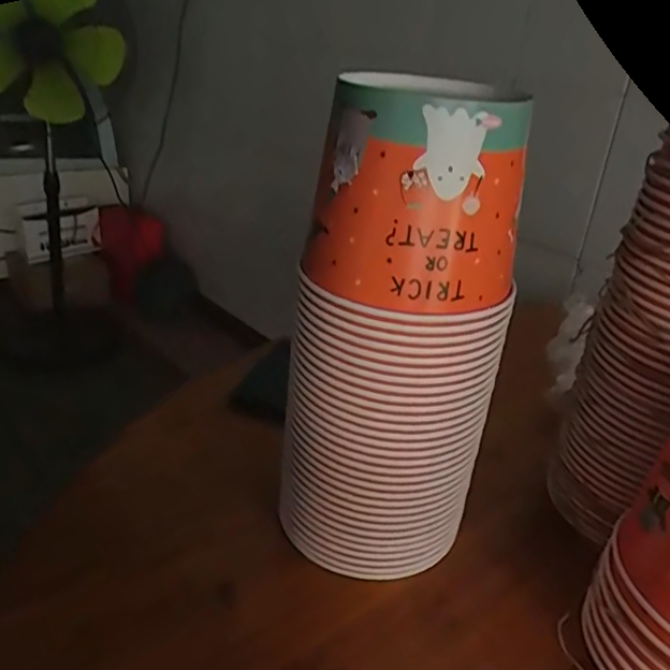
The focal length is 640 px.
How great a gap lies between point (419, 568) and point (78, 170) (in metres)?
2.192

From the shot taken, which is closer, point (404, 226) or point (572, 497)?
point (404, 226)

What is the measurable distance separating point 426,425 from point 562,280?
0.577 m

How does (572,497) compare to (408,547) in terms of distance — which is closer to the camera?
(408,547)

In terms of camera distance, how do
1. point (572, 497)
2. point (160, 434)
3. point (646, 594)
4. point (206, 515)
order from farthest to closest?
point (206, 515) → point (160, 434) → point (572, 497) → point (646, 594)

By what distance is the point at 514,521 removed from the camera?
0.615m

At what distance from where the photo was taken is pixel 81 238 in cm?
258.2

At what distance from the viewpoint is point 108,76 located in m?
1.608

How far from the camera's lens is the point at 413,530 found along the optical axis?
532 mm

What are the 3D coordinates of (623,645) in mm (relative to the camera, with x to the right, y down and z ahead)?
(200, 215, 441)

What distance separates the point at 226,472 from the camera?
0.817 metres

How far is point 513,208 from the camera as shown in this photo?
16.36 inches

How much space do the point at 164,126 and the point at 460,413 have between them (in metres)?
1.803

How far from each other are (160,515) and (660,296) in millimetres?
672

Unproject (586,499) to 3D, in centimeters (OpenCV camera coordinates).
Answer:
(23.0, 15.0, 58.1)

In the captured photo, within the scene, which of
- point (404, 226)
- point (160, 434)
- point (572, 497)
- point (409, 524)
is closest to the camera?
point (404, 226)

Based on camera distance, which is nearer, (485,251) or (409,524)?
(485,251)

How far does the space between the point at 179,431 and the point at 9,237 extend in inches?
85.58

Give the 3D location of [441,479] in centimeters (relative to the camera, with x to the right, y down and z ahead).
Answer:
(8.7, 11.8, 52.0)

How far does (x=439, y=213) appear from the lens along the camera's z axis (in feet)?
1.272

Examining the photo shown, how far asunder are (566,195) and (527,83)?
0.661 ft

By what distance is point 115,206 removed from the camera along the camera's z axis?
2.498m

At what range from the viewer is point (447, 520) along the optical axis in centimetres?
53.8
